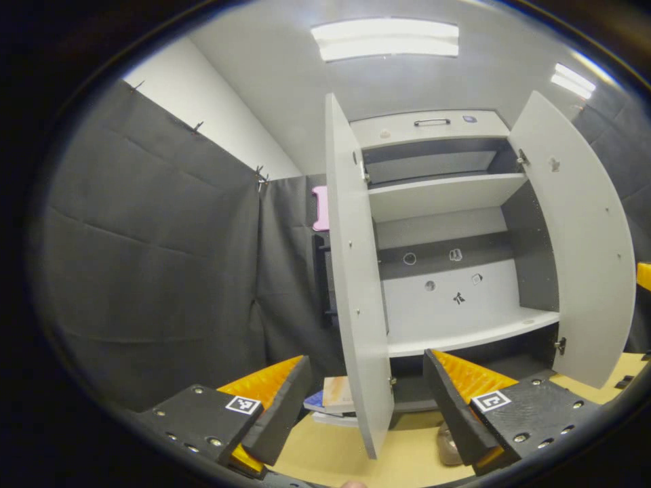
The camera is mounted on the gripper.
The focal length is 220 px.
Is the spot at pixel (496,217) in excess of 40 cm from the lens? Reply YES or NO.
YES
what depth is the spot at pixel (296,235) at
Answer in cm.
about 120.9 cm
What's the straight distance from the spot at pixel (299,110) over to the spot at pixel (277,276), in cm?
about 211.5 cm
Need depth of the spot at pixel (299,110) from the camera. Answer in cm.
about 203.7 cm
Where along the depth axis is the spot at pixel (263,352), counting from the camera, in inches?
about 39.7 in
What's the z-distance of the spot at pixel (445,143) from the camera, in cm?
about 49.6 cm
